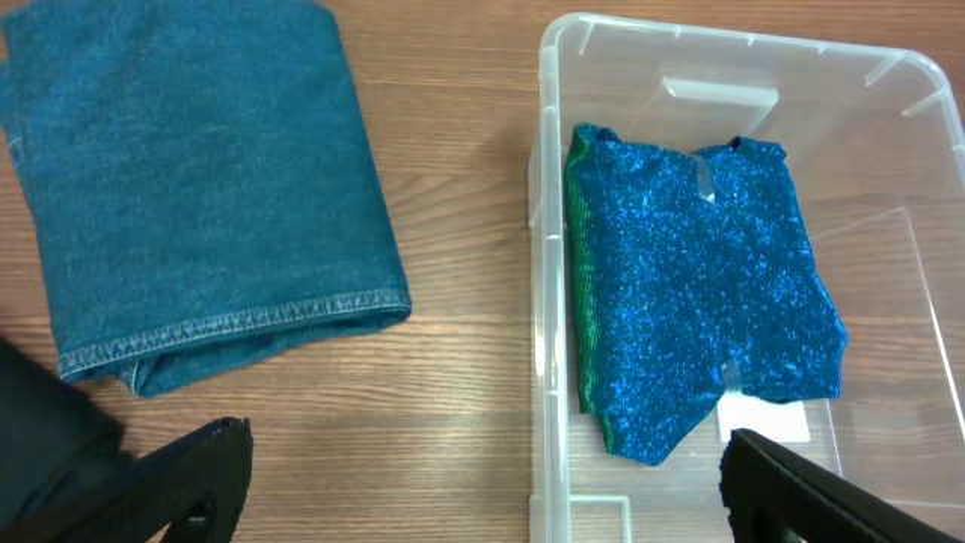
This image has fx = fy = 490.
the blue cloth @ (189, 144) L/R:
left
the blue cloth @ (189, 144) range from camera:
0.33m
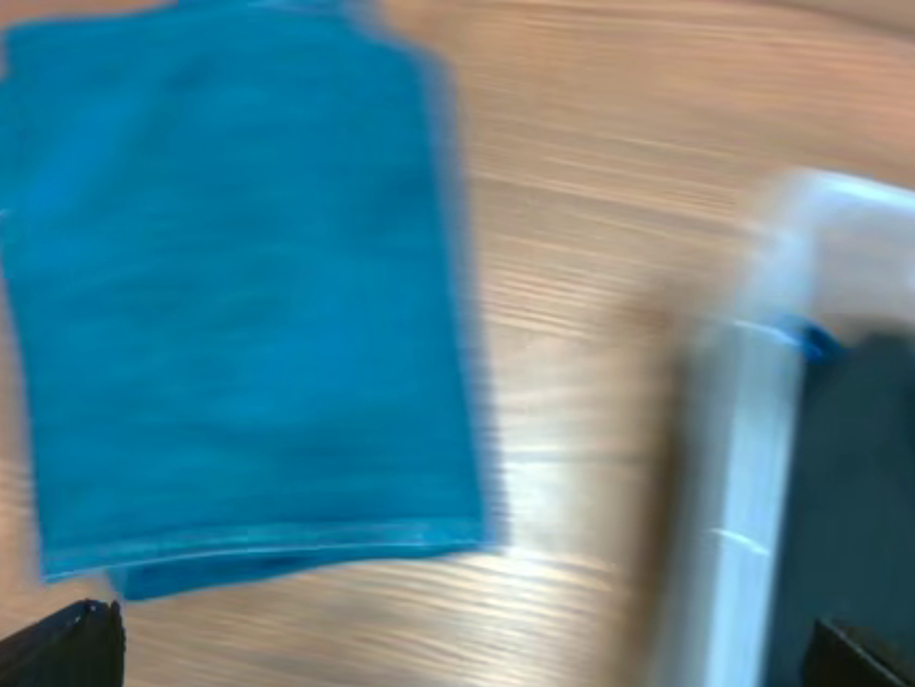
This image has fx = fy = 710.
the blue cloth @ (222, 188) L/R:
left
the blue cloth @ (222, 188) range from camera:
0.34m
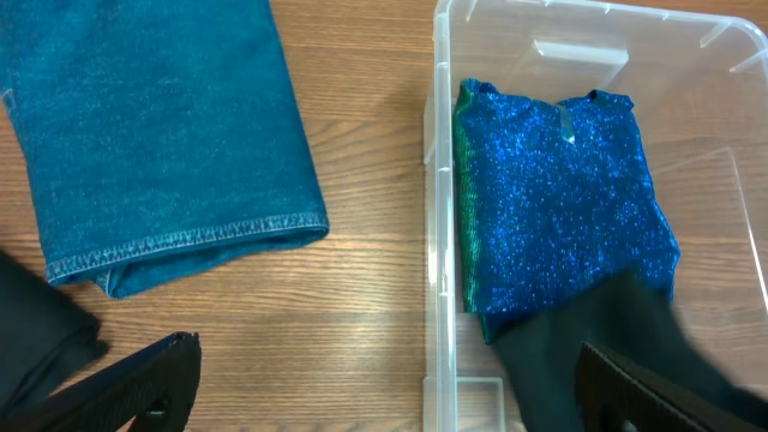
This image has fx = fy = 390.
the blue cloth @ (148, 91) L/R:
left
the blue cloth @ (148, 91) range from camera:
0.33m
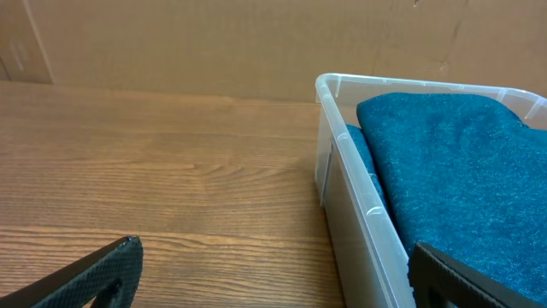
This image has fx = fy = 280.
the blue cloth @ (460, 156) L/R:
right
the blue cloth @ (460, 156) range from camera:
0.21m
